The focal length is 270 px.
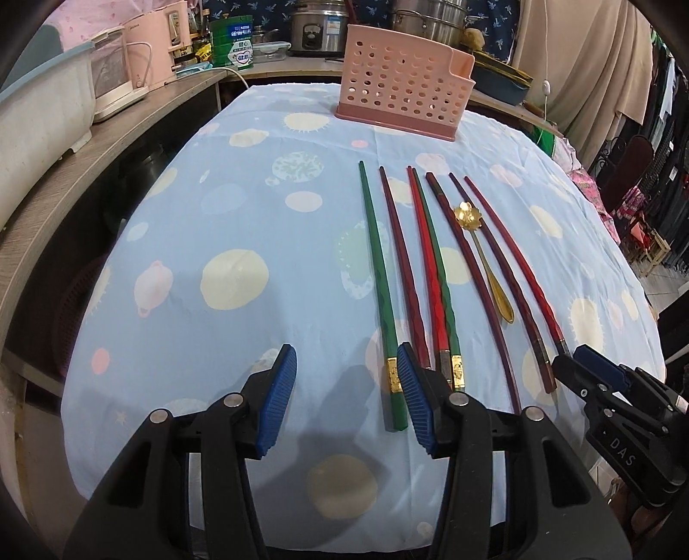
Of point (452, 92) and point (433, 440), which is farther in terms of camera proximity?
point (452, 92)

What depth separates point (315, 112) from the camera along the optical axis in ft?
1.087

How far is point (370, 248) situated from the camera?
18.7cm

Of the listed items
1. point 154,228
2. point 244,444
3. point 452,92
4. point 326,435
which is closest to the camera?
point 244,444

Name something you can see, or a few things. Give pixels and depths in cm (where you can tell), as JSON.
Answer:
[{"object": "chair", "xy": [628, 172]}, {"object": "blue patterned cloth", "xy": [215, 225], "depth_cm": 18.7}, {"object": "pink perforated utensil holder", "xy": [400, 86], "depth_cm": 28.1}, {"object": "pink kettle", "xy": [159, 47]}, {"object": "wooden shelf", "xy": [86, 154]}, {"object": "gold flower-bowl spoon", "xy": [481, 253], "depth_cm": 19.8}]

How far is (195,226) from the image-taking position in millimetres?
185

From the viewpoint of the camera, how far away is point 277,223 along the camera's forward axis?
193mm

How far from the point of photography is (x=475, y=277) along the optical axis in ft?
0.595

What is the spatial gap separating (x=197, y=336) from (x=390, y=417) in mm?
117

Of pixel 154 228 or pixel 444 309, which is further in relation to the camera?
pixel 154 228

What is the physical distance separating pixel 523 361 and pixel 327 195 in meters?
0.200

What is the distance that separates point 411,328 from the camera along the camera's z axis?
154mm

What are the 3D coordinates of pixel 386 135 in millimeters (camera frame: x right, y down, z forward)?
(52, -184, 301)

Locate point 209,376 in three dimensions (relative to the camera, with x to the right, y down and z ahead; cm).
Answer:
(-7.4, 5.3, 12.4)

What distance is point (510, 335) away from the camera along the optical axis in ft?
0.511

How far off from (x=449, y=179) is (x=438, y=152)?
62 millimetres

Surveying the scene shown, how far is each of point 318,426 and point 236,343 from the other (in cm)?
6.4

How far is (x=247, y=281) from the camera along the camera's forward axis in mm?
161
